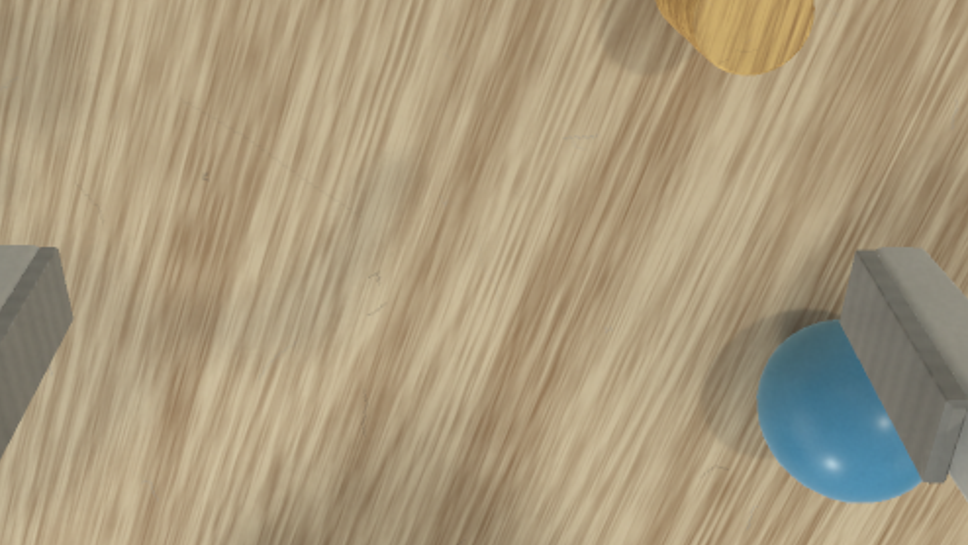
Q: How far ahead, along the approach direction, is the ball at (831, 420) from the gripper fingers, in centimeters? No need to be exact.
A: 9 centimeters
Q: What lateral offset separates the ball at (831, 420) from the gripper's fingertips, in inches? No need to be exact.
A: right: 3 inches
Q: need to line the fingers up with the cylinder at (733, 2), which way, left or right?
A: right
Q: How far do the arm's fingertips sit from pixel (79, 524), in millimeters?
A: 219 millimeters
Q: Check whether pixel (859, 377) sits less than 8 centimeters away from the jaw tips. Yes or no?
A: no
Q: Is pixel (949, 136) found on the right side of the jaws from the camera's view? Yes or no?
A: yes
